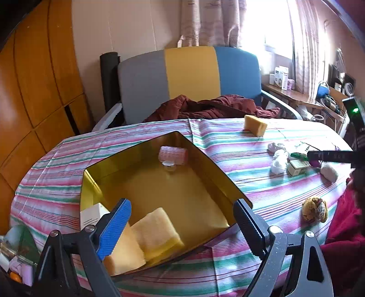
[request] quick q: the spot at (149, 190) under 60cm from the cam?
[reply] yes
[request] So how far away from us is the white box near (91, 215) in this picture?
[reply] 19.5cm
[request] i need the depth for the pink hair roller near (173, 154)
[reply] 33.1cm
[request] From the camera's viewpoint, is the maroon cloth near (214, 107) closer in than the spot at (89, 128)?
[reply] yes
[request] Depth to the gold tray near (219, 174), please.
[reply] 25.8cm
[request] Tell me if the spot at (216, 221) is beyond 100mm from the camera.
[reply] yes
